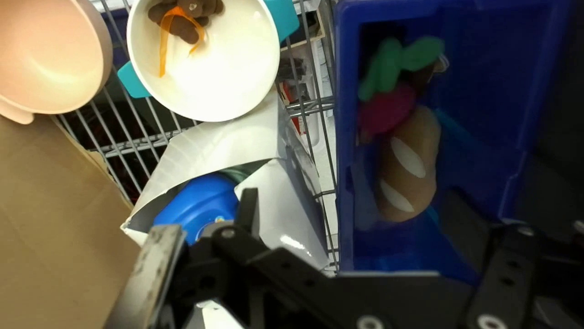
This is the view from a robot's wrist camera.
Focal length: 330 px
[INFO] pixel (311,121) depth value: 39 centimetres.
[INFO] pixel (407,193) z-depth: 34 centimetres.
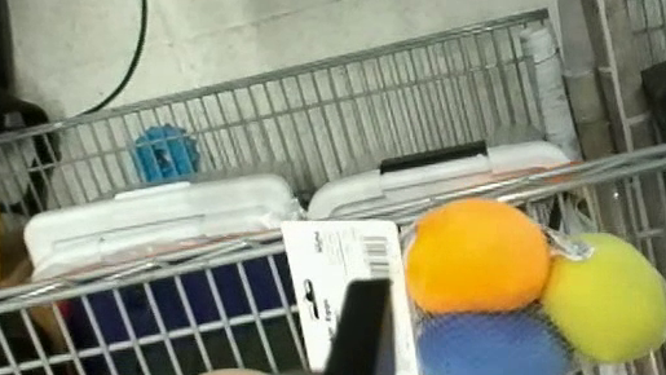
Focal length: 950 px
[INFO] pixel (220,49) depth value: 127 centimetres.
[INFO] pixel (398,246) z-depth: 53 centimetres.
